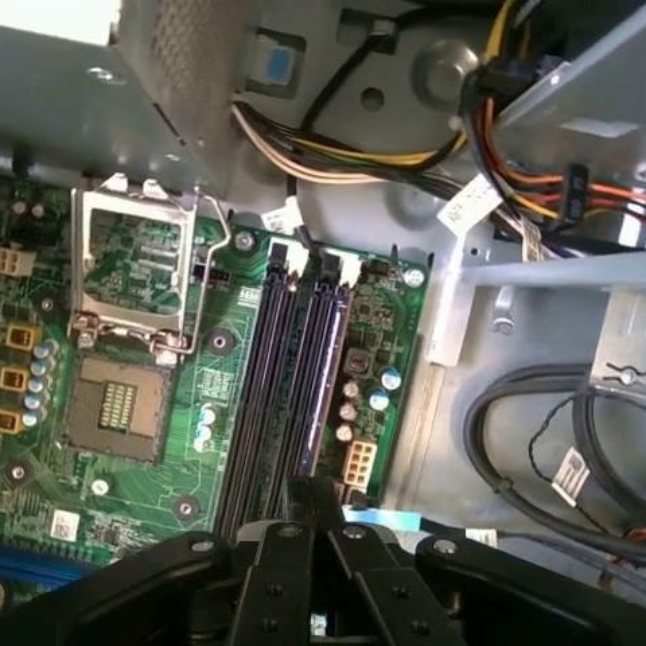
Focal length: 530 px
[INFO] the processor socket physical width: 4 cm
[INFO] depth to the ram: 21 cm
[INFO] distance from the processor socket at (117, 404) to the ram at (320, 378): 9 cm
